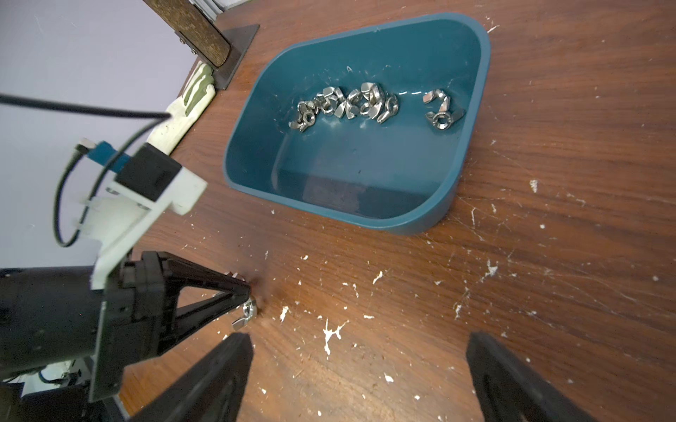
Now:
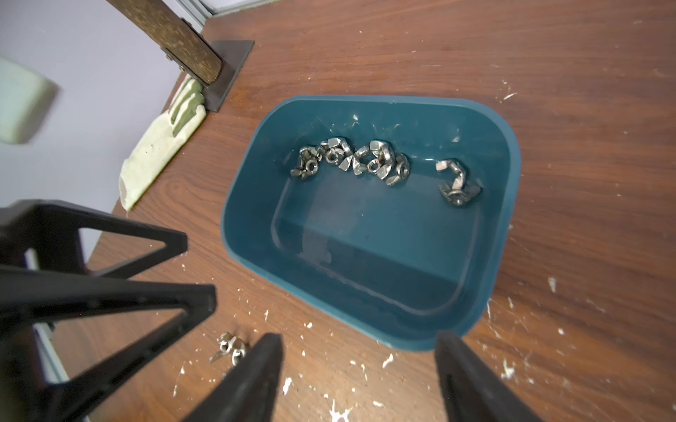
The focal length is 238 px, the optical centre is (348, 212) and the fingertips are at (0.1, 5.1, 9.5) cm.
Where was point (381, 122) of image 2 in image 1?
[372, 67]
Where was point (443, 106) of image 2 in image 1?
[421, 23]
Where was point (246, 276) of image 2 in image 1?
[248, 223]
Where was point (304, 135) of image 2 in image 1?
[301, 90]
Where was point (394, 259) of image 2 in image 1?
[384, 186]
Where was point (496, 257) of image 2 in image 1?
[462, 145]
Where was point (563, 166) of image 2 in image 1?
[543, 81]
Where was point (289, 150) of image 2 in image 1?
[288, 107]
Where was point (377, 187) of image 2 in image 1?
[369, 126]
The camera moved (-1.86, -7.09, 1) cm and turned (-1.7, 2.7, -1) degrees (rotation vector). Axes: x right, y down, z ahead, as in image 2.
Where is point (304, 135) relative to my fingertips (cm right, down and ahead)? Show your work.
Same point in image 1: (301, 90)
Lens distortion: small
Without the rotation = (301, 90) rotated by (1.7, -2.7, 1) degrees = (291, 79)
Shift in y = 79 - 135 = -56 px
Pixels from centre = 79 - 212 = -133 px
Depth = (focal length × move down - pixels from centre × move ahead) / shift = (238 × (-7.09) - (-133) × 1) / (-56) = (-1687.42 - (-133)) / (-56) = -1554.42 / (-56) = 27.8 cm
Right of the camera ≈ -5.2 cm
Down from the camera ≈ -8.4 cm
From the fingertips = (right, down, depth) - fingertips = (-5.2, -8.4, 27.8) - (0.1, 5.1, 9.5) = (-5.3, -13.5, 18.3) cm
Between the fingers? no
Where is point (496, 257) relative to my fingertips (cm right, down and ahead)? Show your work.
Same point in image 1: (462, 145)
Lens distortion: small
Without the rotation = (462, 145) rotated by (1.7, -2.7, 1) degrees = (451, 141)
Shift in y = 141 - 257 = -116 px
Pixels from centre = 141 - 212 = -71 px
Depth = (focal length × move down - pixels from centre × move ahead) / shift = (238 × (-7.09) - (-71) × 1) / (-116) = (-1687.42 - (-71)) / (-116) = -1616.42 / (-116) = 13.9 cm
Right of the camera = (x - centre x) × depth / focal length = (496 - 348) × 13.9 / 238 = 8.6 cm
Down from the camera = (y - centre y) × depth / focal length = (257 - 212) × 13.9 / 238 = 2.6 cm
From the fingertips = (right, down, depth) - fingertips = (8.6, 2.6, 13.9) - (0.1, 5.1, 9.5) = (8.5, -2.5, 4.4) cm
Between the fingers? no
